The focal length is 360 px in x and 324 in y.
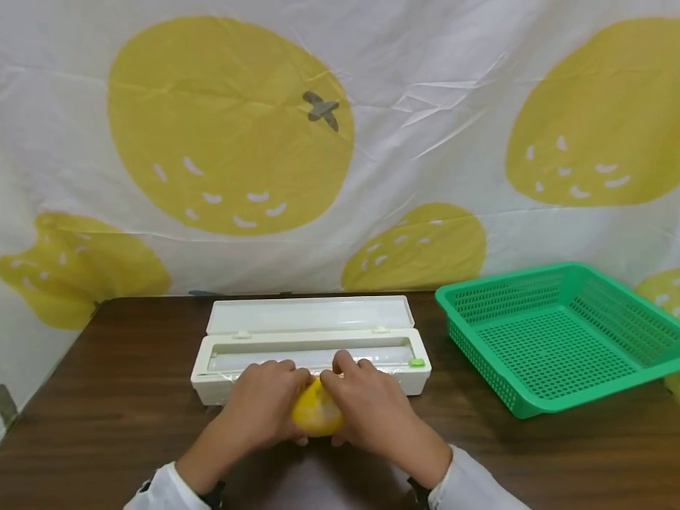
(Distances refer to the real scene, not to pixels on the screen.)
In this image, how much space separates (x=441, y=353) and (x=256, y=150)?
0.490m

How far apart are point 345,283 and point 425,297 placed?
0.659ft

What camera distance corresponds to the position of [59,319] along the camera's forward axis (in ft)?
1.967

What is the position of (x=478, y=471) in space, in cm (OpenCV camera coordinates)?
(13.7, 23.8, 36.0)

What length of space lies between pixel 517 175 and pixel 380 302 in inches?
13.95

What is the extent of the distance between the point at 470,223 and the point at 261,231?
0.399 metres

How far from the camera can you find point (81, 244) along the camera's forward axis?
60.2 centimetres

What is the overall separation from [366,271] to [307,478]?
1.281 feet

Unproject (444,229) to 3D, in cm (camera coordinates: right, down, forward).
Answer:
(20.2, -5.4, 70.6)

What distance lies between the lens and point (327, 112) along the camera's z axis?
1.547 ft

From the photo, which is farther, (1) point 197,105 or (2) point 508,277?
(2) point 508,277

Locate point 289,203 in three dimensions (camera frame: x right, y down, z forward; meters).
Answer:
(-0.078, -0.087, 0.561)

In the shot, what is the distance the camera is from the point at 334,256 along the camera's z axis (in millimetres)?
672

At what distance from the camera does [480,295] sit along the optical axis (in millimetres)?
678

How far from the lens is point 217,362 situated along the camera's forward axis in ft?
1.759

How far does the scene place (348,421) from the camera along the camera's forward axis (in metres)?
0.410

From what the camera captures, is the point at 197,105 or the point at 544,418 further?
the point at 544,418

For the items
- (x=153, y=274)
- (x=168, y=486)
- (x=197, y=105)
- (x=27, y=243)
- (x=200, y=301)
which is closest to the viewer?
(x=168, y=486)

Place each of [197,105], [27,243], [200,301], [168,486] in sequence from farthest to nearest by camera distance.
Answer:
1. [200,301]
2. [27,243]
3. [197,105]
4. [168,486]

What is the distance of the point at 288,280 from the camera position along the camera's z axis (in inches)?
27.85

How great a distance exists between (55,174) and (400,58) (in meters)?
0.500

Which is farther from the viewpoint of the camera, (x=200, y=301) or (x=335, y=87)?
(x=200, y=301)

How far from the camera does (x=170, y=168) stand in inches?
19.88
